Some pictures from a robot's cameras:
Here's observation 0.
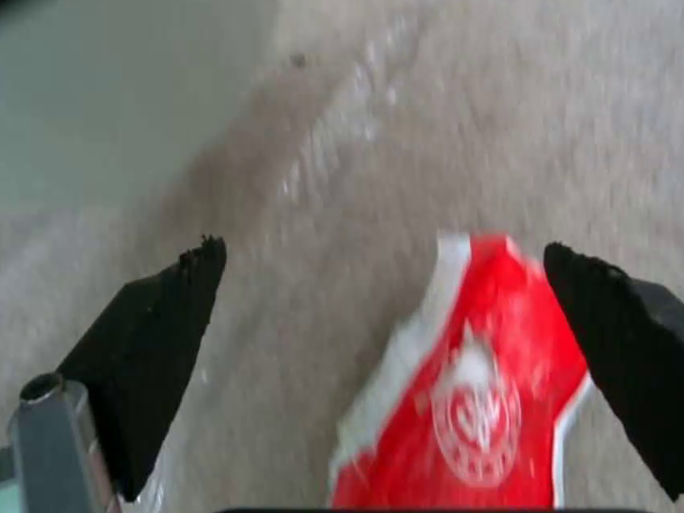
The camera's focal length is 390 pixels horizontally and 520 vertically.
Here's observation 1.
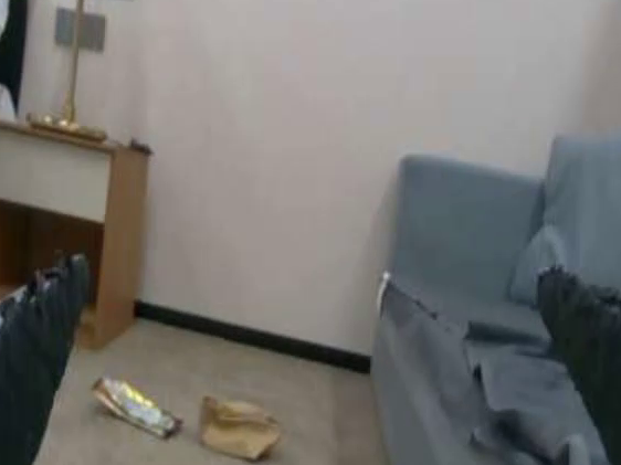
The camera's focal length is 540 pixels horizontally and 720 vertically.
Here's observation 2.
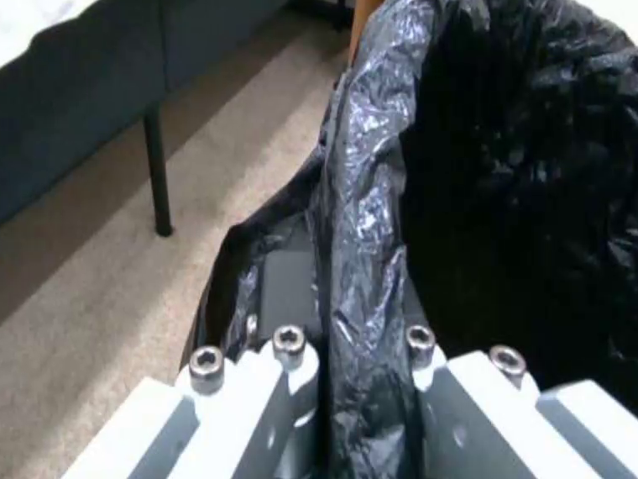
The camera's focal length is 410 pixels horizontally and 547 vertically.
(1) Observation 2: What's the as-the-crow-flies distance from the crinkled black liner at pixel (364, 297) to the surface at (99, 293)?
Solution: ~582mm
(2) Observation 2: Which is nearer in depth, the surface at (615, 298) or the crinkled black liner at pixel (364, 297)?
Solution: The crinkled black liner at pixel (364, 297) is closest.
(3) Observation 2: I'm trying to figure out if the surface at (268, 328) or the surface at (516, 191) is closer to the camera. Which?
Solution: The surface at (268, 328), by the look of it.
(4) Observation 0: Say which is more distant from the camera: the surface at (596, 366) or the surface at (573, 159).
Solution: The surface at (573, 159).
